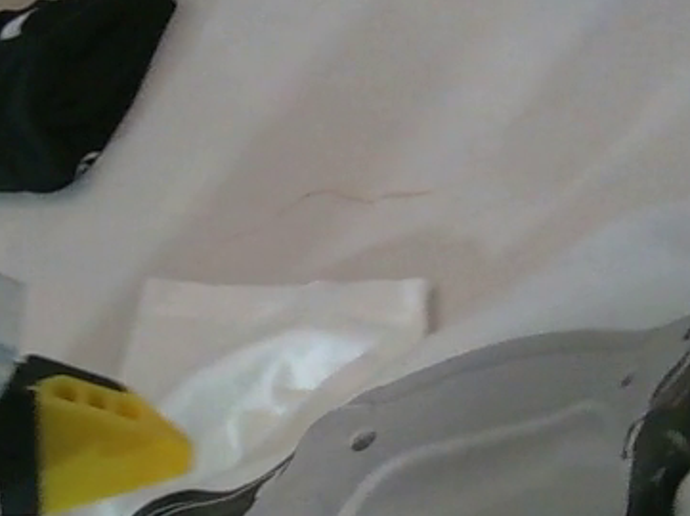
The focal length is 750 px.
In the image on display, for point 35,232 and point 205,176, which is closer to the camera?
point 205,176

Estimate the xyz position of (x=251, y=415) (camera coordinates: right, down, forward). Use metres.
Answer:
(-0.044, 0.074, 0.345)

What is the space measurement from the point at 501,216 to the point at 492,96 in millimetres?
67

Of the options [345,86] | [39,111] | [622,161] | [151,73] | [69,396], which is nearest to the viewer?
[69,396]

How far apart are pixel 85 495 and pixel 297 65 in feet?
0.92

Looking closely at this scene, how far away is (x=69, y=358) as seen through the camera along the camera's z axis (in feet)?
1.42

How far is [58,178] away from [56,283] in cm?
7.2

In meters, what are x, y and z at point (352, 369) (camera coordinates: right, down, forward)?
(0.003, 0.049, 0.329)

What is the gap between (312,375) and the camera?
0.34 metres

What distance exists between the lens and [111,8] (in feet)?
1.67

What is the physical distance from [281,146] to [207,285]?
0.09 m

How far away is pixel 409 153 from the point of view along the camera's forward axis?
37.6 centimetres

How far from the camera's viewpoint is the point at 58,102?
0.48 metres

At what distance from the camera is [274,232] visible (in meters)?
0.40

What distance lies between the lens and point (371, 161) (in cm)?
38.5

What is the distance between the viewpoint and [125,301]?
0.43 meters

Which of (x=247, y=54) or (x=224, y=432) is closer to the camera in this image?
(x=224, y=432)
